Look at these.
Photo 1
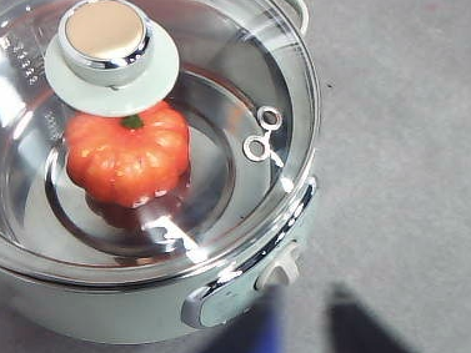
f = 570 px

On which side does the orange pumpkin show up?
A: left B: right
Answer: A
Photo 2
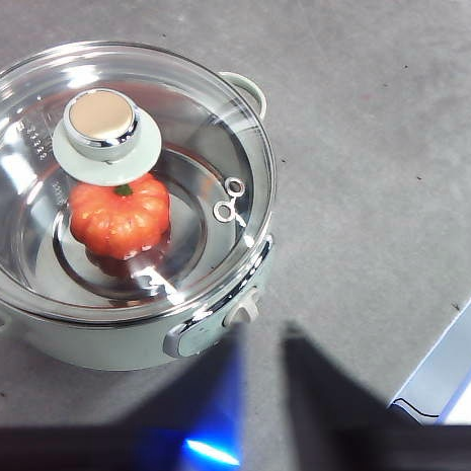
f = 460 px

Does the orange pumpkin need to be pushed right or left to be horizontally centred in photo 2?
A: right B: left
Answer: A
